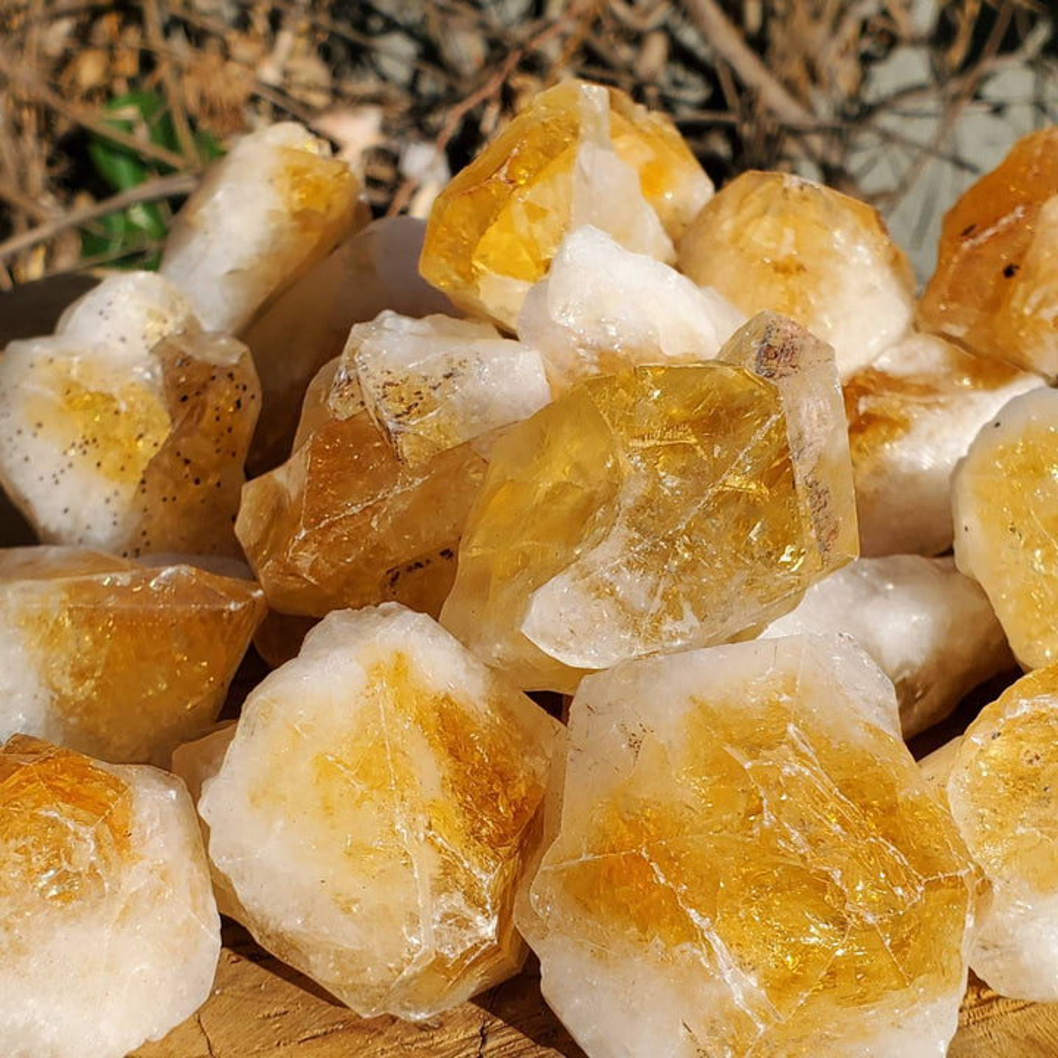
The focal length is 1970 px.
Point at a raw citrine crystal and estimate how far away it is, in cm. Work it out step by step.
Location: (657, 510)
Edges: (451, 631), (839, 401)
Size in pixels = √((839 − 451)² + (631 − 401)²) = 451 px
Real size ≈ 4.2 cm
Depth = focal length × real size / size in pixels = 1970 × 4.2 / 451 = 18.3 cm
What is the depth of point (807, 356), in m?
0.193
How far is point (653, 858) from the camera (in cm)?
17.3
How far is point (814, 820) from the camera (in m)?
0.173
